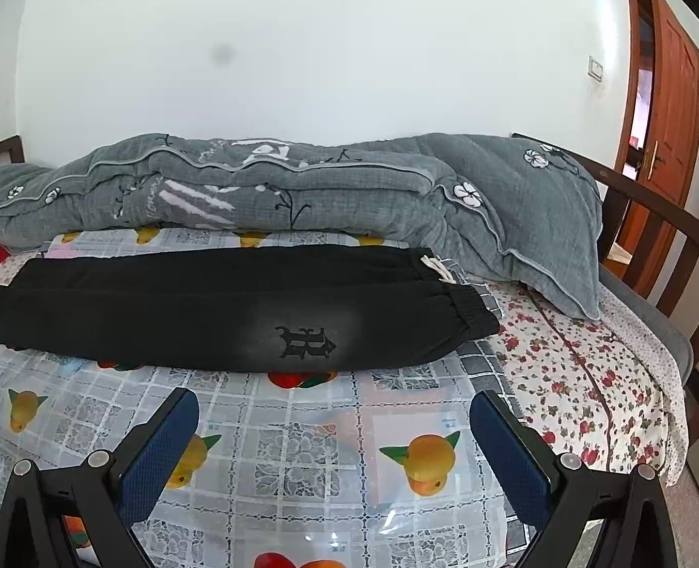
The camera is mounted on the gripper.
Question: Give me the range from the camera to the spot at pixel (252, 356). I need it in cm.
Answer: 34.5 centimeters

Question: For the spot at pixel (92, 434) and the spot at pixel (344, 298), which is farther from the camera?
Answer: the spot at pixel (344, 298)

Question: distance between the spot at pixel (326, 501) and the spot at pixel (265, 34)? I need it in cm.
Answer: 98.3 centimeters

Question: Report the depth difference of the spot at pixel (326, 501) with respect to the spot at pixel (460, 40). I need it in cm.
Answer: -44.0 centimeters

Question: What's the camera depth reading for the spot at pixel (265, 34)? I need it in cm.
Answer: 64.7 centimeters

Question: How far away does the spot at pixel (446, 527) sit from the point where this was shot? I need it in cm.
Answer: 22.1 centimeters

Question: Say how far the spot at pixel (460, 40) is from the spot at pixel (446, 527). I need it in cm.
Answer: 105.2 centimeters

